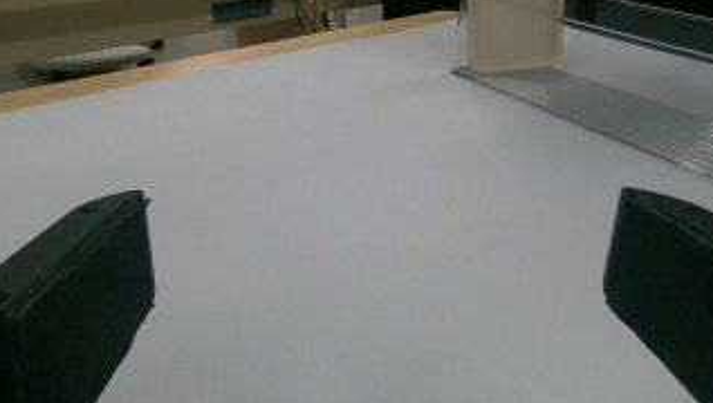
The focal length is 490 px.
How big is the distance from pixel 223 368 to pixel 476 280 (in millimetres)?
118

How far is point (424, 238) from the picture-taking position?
25.3 cm

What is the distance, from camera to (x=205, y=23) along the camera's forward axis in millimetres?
1448

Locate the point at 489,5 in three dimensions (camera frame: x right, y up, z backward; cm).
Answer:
(11.2, 16.6, -41.0)

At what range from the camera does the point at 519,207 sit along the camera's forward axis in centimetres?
28.1

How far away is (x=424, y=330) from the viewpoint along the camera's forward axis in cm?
20.3

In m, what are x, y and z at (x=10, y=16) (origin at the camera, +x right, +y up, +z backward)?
(-0.862, 0.460, -1.123)

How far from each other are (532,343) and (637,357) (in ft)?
0.133

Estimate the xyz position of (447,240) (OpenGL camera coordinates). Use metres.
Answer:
(0.046, -0.020, -0.253)

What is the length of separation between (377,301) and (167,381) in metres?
0.091

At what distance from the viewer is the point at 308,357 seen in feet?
0.618

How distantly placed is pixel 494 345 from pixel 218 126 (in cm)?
23.6

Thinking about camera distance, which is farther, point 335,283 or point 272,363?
point 335,283

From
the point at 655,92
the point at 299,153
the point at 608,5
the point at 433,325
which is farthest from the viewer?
the point at 655,92

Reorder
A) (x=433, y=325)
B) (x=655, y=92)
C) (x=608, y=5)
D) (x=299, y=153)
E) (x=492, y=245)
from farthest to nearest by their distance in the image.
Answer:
(x=655, y=92), (x=608, y=5), (x=299, y=153), (x=492, y=245), (x=433, y=325)

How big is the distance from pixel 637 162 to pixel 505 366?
0.696ft

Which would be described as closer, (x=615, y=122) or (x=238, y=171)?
(x=238, y=171)

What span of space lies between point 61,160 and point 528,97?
0.355 m

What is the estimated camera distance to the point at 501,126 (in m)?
0.368

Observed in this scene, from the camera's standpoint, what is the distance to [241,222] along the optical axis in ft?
0.827

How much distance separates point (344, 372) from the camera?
0.603 feet

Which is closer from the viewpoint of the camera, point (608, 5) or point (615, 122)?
point (615, 122)

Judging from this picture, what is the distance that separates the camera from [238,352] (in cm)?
18.7
